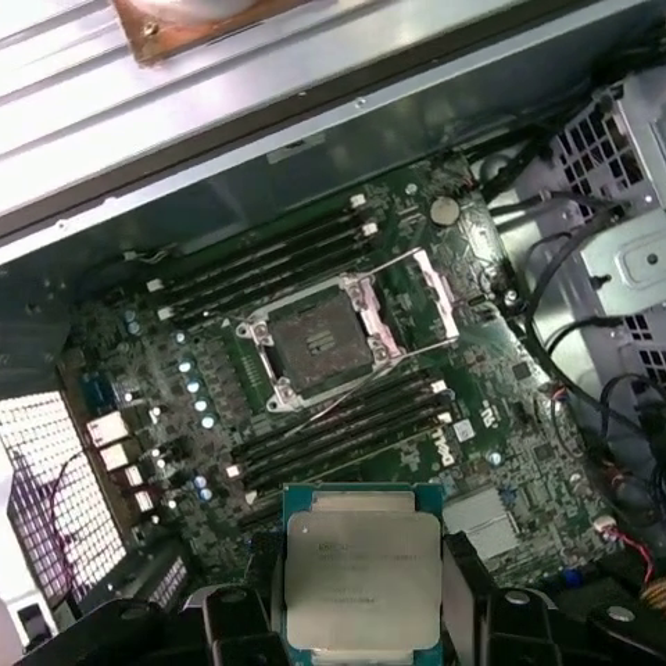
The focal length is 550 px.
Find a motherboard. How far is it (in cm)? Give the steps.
Pixel: (335, 343)
Edge pixels: (123, 496), (526, 354)
Apparent size = √((526 − 123)² + (496 − 354)²) = 427 px
Physical size ≈ 29.0 cm
Distance from the camera = focal length × physical size / apparent size = 550 × 29.0 / 427 = 37.4 cm
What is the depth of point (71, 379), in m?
0.36
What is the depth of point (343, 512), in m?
0.15
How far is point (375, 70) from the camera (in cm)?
23.1
